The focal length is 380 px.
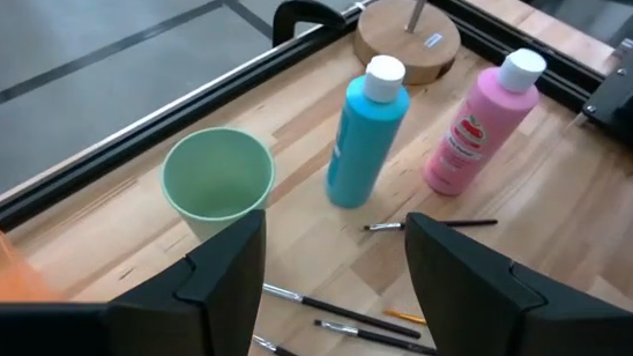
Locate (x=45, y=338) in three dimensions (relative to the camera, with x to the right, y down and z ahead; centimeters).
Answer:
(-2.6, 1.5, 3.5)

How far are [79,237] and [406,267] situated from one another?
30.8 centimetres

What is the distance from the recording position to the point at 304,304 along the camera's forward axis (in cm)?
32.7

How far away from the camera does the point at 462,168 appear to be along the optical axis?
0.37 m

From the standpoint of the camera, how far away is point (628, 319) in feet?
0.14

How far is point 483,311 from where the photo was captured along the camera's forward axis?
0.07m

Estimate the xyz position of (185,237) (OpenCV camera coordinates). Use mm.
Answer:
(-125, 56, 352)

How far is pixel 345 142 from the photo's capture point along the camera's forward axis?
312 millimetres

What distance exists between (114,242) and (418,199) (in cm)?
30.4

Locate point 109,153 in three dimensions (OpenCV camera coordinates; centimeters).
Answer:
(-21.4, -2.6, 37.5)

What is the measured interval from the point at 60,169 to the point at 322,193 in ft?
0.87

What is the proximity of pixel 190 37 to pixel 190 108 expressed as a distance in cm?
159.5

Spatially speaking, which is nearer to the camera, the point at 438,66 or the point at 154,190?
the point at 154,190

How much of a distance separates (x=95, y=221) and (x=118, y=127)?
128.9 cm

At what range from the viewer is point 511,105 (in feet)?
0.98

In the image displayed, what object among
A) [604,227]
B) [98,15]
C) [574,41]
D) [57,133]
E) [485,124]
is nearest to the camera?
[485,124]

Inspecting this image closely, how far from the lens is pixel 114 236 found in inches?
13.55

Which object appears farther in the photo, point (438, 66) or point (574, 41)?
point (574, 41)

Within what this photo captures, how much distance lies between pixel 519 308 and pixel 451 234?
0.101 ft

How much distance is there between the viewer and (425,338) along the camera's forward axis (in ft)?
1.06

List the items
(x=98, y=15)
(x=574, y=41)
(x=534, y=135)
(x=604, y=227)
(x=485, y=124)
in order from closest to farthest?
(x=485, y=124)
(x=604, y=227)
(x=534, y=135)
(x=574, y=41)
(x=98, y=15)

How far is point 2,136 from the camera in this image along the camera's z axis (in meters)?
1.39

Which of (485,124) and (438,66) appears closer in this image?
(485,124)
